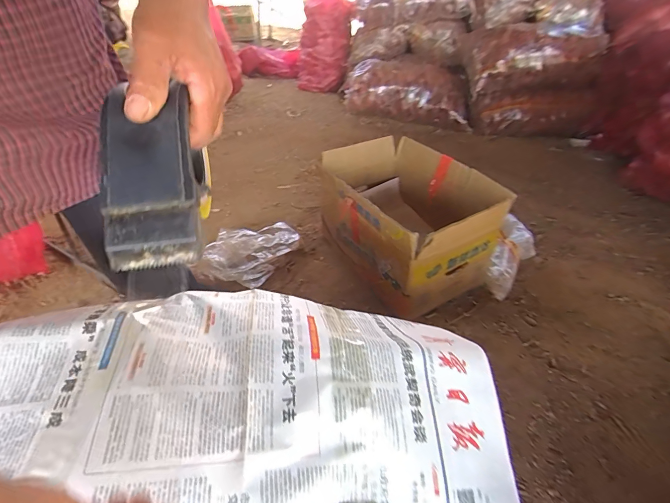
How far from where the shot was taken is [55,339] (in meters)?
0.375

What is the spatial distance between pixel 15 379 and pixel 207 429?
0.197 metres

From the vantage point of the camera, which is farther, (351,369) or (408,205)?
(408,205)

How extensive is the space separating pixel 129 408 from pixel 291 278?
683 millimetres

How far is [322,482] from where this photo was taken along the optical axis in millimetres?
326

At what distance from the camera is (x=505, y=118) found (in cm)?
185.2

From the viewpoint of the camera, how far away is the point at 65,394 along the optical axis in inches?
13.51

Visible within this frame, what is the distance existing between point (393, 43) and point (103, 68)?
1.913m

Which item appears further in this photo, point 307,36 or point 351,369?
point 307,36

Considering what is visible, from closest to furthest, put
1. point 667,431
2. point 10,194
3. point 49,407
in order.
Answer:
point 49,407 < point 10,194 < point 667,431

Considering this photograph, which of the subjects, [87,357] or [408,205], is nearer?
[87,357]

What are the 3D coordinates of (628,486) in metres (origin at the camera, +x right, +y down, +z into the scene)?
(0.507, 0.406, 0.640)

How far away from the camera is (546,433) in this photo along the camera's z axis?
718mm

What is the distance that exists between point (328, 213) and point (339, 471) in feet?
2.684

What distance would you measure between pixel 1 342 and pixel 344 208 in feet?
2.339

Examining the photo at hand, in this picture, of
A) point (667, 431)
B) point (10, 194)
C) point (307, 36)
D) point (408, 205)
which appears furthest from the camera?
point (307, 36)

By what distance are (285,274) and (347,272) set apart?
17.3 centimetres

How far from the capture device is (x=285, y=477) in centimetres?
31.7

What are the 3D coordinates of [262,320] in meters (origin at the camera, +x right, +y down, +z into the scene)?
(-0.083, 0.079, 0.425)

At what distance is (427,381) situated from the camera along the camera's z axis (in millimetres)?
405

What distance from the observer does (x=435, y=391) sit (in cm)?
40.1

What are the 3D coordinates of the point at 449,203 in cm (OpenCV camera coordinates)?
(32.3, -13.4, 104.0)

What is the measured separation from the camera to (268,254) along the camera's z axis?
3.392ft
